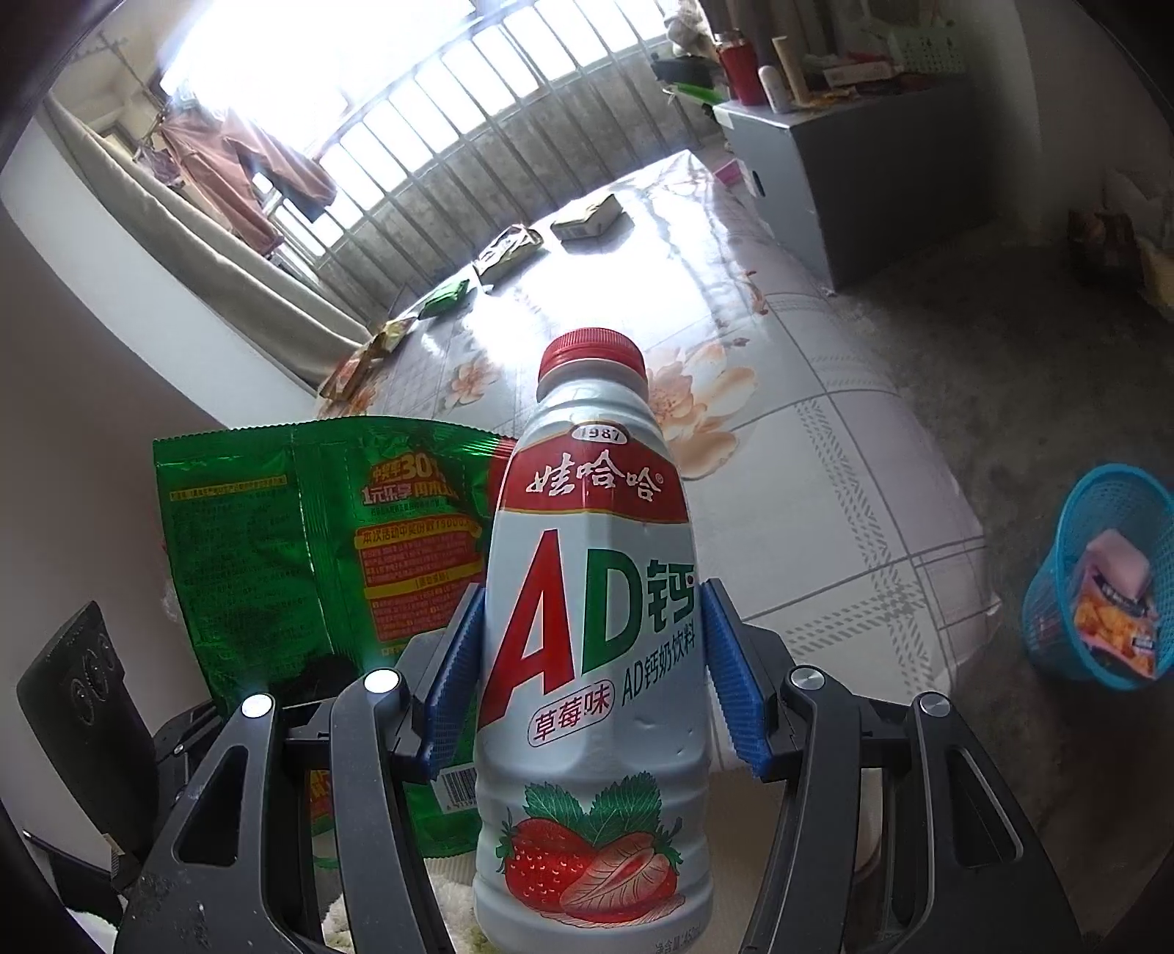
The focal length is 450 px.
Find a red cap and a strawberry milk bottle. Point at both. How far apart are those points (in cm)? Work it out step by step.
Red cap: pixel (585, 343), depth ~ 15.0 cm
Strawberry milk bottle: pixel (593, 726), depth ~ 8.3 cm
Difference across the image ~ 9.8 cm
Depth difference = 15.0 - 8.3 = 6.7 cm
Straight-line distance = sqrt(difference across the image**2 + depth difference**2) = sqrt(9.8**2 + 6.7**2) = 11.9 cm
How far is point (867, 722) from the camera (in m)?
0.066
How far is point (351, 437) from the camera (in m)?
0.171
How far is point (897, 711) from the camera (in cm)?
6.8
